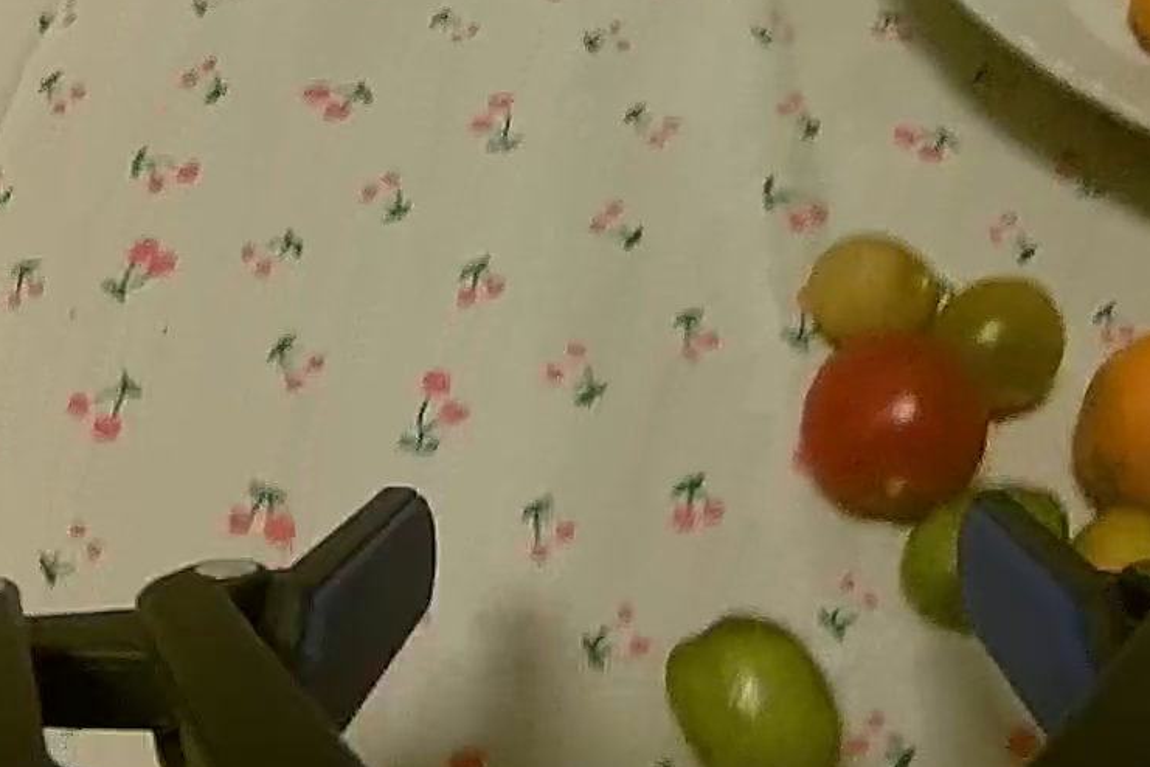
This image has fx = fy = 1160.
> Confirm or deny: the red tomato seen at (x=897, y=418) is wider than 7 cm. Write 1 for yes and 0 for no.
0
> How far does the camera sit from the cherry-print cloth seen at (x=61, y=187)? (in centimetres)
24.6 cm
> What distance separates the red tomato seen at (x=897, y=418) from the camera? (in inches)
8.5 in
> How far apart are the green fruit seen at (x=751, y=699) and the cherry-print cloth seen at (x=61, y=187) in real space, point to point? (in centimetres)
19.5 cm
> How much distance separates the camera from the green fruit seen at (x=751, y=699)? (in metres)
0.180 m
